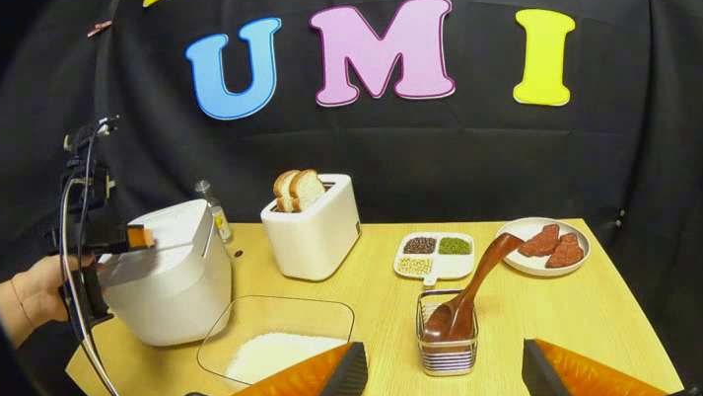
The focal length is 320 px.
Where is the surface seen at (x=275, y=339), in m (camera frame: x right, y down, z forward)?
(-0.138, 0.250, 0.460)

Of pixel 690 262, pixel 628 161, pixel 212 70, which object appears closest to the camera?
pixel 690 262

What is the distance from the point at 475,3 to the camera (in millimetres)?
597

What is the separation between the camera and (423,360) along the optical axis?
355 mm

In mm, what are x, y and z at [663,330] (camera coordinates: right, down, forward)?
(834, 438, 484)

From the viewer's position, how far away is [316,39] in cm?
73.2

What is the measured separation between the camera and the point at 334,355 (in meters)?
0.130

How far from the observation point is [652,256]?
575 millimetres

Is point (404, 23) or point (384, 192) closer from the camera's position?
point (404, 23)

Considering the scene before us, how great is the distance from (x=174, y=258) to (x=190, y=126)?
63.3 centimetres

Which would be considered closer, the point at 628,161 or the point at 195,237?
the point at 195,237

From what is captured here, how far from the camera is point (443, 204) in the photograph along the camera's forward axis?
84.6 cm

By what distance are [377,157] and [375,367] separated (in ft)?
1.942

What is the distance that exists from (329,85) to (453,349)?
724 millimetres

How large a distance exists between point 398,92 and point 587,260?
2.030 feet

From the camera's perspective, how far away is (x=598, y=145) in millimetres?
655

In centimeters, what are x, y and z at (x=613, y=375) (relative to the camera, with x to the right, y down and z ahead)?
(8.9, 7.6, 6.8)

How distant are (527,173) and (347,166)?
19.18 inches

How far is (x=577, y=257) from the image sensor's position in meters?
0.477

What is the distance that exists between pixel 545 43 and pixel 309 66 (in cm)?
60.7

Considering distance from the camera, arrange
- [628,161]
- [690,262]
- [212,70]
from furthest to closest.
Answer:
[212,70], [628,161], [690,262]

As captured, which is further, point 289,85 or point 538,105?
point 289,85

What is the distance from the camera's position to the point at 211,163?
0.957 meters
